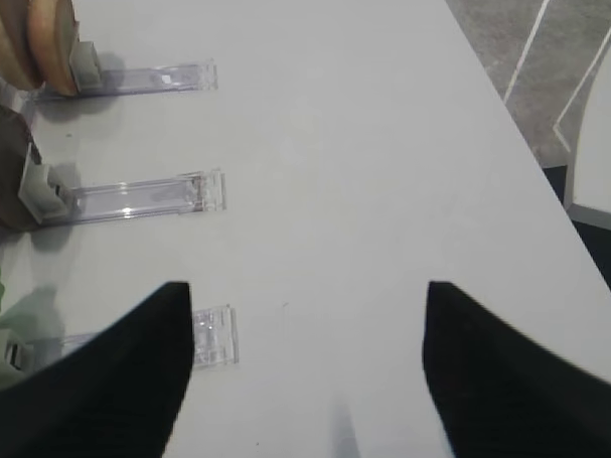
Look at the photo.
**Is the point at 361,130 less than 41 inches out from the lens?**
Yes

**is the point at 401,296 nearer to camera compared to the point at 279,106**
Yes

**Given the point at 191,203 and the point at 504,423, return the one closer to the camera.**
point at 504,423

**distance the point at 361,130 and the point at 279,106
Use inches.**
3.0

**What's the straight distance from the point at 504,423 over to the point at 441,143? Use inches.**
14.0

